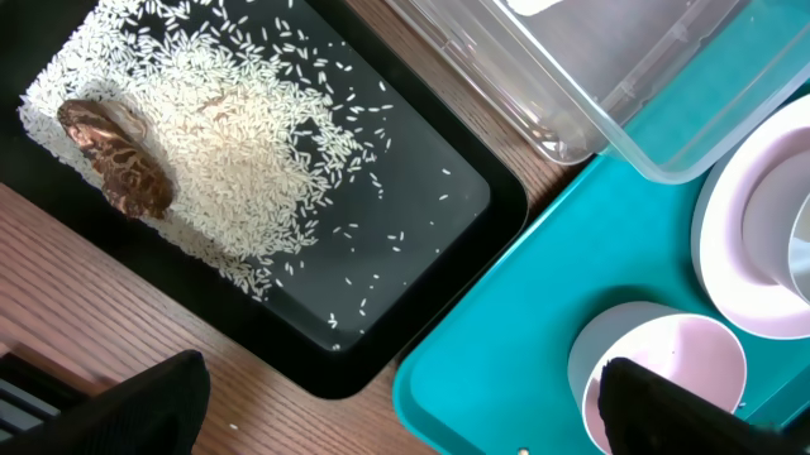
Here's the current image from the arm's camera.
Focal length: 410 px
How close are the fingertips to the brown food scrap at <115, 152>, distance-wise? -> About 0.219m.
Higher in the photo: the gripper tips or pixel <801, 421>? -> The gripper tips.
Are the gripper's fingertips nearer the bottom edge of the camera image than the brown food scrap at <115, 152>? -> Yes.
